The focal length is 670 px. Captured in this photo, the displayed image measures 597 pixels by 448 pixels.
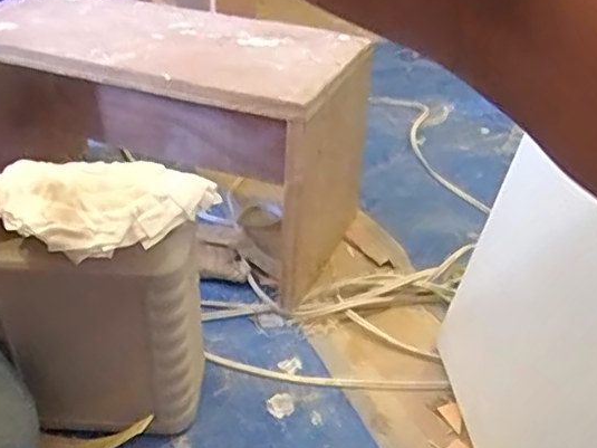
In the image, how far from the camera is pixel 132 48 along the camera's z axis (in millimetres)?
734

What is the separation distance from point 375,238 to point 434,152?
10.73 inches

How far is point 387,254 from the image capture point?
2.799 feet

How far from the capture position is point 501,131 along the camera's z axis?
1.155 meters

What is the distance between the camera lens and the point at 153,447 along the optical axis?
23.82 inches

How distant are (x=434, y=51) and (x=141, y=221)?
0.980 feet

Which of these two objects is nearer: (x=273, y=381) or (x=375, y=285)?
(x=273, y=381)

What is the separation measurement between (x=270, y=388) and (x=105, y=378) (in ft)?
0.579

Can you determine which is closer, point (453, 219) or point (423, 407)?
point (423, 407)

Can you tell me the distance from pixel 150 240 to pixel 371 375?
312mm

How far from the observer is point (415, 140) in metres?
1.087

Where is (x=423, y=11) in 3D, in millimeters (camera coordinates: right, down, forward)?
(43, -74, 238)

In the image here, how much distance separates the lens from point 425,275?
0.786 metres

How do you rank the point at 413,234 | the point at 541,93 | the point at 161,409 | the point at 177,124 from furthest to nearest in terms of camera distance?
1. the point at 413,234
2. the point at 177,124
3. the point at 161,409
4. the point at 541,93

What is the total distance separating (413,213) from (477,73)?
2.349 feet

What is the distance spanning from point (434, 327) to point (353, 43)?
13.34 inches

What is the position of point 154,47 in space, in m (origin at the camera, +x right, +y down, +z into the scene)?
(-0.158, -0.193, 0.733)

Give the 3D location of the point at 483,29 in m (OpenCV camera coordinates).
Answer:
(0.062, -0.065, 0.231)

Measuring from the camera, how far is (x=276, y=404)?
654 millimetres

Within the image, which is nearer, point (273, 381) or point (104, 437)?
point (104, 437)

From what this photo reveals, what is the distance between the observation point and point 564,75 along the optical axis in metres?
0.224

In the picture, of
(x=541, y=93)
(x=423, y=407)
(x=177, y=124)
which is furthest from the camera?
(x=177, y=124)

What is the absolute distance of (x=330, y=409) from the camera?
2.148 ft
